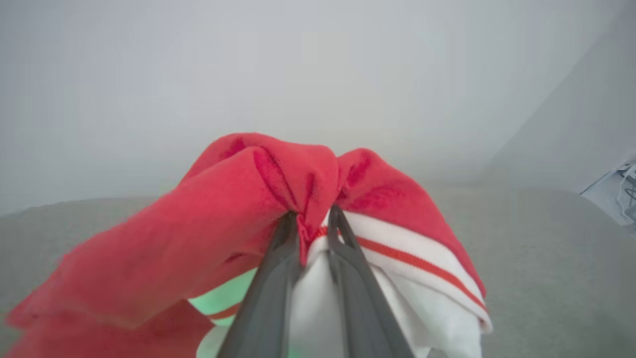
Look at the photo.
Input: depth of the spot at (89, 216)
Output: The spot at (89, 216) sits about 10.6 in away.
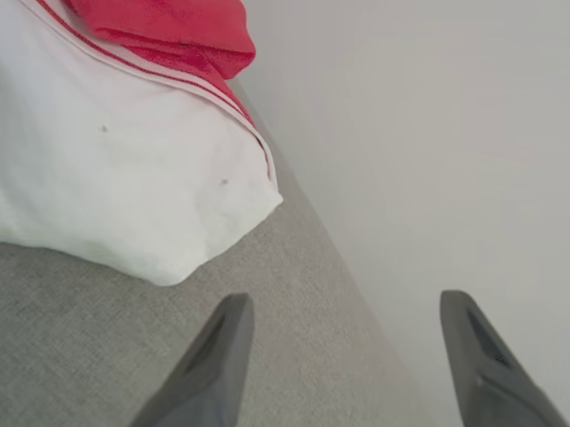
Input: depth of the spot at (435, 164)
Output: The spot at (435, 164) sits about 22.6 in away.
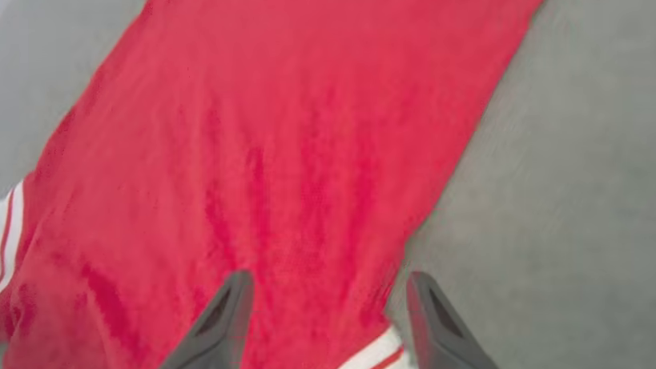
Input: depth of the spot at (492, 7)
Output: The spot at (492, 7) sits about 10.9 in away.
